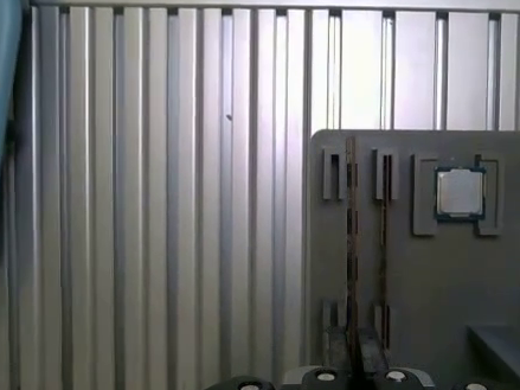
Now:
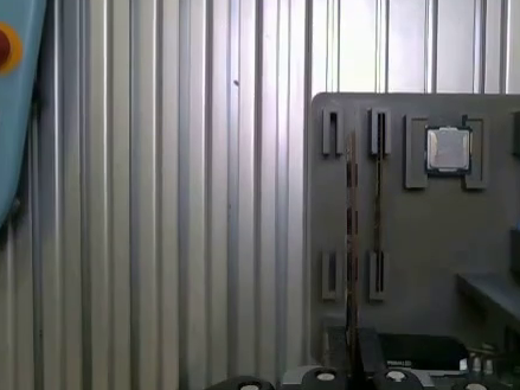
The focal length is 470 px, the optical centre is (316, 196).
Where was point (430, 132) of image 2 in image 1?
[440, 174]
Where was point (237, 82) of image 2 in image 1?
[230, 117]
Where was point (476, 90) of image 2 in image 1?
[490, 126]
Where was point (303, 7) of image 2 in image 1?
[302, 36]
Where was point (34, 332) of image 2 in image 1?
[11, 386]
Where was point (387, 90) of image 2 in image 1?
[393, 127]
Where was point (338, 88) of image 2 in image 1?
[339, 124]
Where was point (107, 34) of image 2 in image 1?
[89, 66]
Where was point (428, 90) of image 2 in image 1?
[437, 126]
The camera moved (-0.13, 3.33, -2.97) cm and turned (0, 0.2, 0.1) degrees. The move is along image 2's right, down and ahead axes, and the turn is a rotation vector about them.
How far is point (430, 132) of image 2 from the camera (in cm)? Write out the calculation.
In image 1: (440, 174)
Lens distortion: small
Corrected for the turn = (440, 174) rotated by (0, -0.2, -0.1) degrees = (438, 174)
Parallax in y = 174 − 132 = 42 px
Pixels from centre = 174 − 196 = -22 px
Depth = (focal length × move down − pixels from centre × move ahead) ÷ parallax = (470 × 3.33 − (-22) × (-2.97)) ÷ 42 = (1565.1 − 65.34) ÷ 42 = 1499.76 ÷ 42 = 35.7 cm
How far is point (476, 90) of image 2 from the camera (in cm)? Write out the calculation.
In image 1: (490, 126)
Lens distortion: small
Corrected for the turn = (490, 126) rotated by (0, -0.2, -0.1) degrees = (488, 126)
Parallax in y = 126 − 90 = 36 px
Pixels from centre = 126 − 196 = -70 px
Depth = (focal length × move down − pixels from centre × move ahead) ÷ parallax = (470 × 3.33 − (-70) × (-2.97)) ÷ 36 = (1565.1 − 207.9) ÷ 36 = 1357.2 ÷ 36 = 37.7 cm
